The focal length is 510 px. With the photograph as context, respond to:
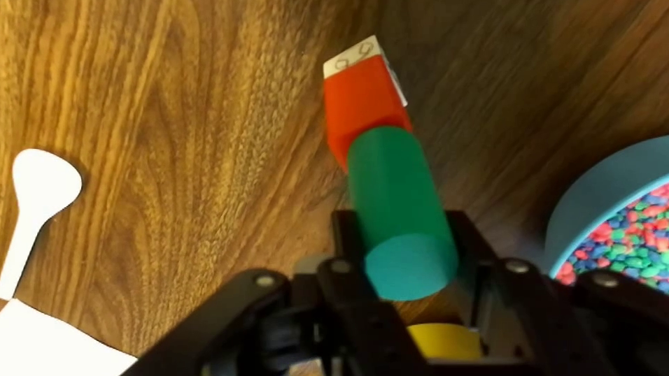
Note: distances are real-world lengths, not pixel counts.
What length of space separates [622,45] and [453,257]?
0.19 m

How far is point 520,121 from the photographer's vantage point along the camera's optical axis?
295 mm

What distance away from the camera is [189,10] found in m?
0.25

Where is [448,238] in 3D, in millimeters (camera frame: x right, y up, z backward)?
(32, -14, -145)

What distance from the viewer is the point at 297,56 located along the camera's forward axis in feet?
0.87

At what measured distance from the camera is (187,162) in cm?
29.8

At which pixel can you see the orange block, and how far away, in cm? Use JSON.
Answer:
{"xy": [367, 95], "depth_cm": 20.7}

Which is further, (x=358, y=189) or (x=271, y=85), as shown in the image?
(x=271, y=85)

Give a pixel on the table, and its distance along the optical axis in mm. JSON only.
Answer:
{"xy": [168, 77], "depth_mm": 268}

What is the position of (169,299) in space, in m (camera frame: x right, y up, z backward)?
(-0.119, -0.081, -0.364)

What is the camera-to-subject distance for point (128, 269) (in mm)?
345

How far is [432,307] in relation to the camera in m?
0.38

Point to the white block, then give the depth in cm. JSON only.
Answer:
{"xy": [351, 58], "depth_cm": 25.2}

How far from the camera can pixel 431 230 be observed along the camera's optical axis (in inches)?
5.63

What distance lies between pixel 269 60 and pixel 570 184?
0.20 metres

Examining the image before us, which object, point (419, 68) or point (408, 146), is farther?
point (419, 68)

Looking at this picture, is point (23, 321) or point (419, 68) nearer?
point (419, 68)

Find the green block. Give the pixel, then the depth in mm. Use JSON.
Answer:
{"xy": [395, 182], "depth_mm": 159}

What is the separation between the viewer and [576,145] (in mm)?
306

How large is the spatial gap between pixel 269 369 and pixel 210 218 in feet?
0.71

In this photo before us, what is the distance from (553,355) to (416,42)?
0.20 metres
